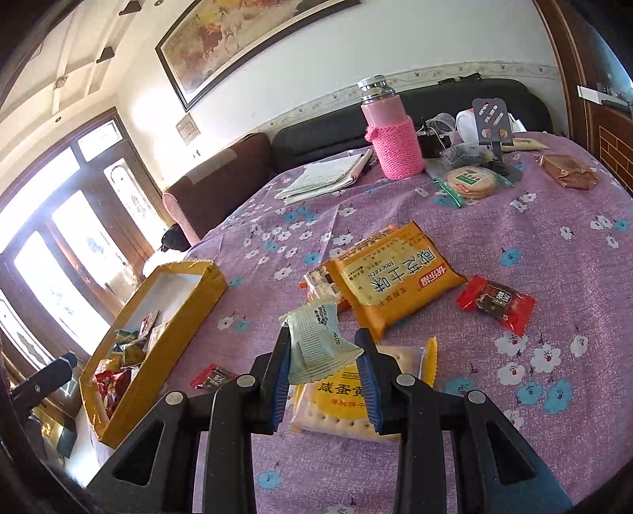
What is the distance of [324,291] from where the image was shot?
229 mm

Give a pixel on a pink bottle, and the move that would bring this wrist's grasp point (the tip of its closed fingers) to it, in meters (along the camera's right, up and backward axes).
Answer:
(391,134), offset (0.106, 0.253, -0.198)

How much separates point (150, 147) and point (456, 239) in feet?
11.751

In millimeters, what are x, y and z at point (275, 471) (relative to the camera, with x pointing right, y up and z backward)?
(-34, -143, -129)

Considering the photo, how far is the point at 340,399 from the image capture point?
0.469ft

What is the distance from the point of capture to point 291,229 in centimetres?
39.1

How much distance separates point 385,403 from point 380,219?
0.268m

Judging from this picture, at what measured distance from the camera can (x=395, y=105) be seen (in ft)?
0.992

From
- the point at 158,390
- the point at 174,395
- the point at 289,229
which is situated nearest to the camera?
the point at 174,395

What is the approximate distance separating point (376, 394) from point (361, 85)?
411 millimetres

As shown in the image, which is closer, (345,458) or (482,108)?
(345,458)

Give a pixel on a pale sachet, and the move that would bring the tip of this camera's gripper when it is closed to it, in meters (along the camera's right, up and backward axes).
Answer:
[316,339], offset (-0.004, 0.008, 0.030)

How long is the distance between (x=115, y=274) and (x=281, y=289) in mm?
3282

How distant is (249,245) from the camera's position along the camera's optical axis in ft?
1.394

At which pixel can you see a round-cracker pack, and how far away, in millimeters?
(472,182), 271 millimeters

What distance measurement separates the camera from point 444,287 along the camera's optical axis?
0.180 m

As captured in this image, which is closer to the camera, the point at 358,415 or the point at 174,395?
the point at 174,395

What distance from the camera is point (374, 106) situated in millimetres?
310

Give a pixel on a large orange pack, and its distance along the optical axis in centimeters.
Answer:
(391, 276), 19.3 centimeters

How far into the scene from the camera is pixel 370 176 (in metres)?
0.448

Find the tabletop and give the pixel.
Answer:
(554,245)

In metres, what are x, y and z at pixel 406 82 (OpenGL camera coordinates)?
(0.530, 1.202, -1.126)
